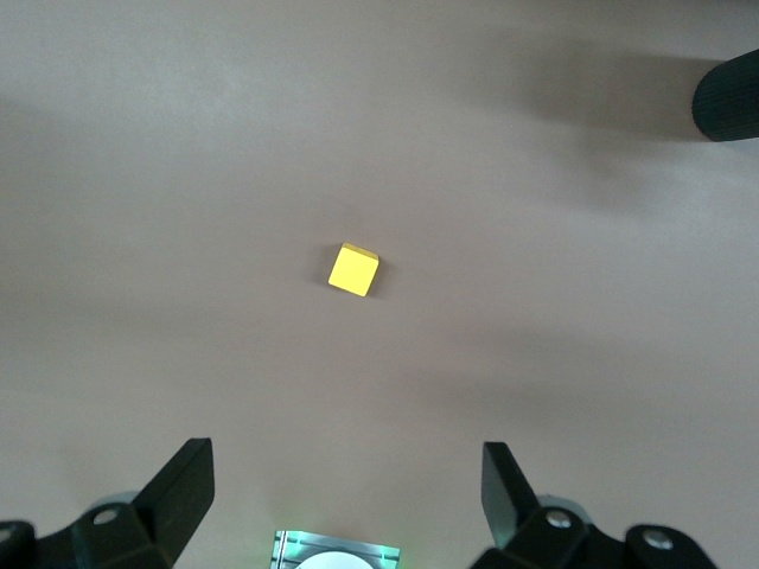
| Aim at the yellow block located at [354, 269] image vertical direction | Up |
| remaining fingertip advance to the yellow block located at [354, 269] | 41.2 cm |
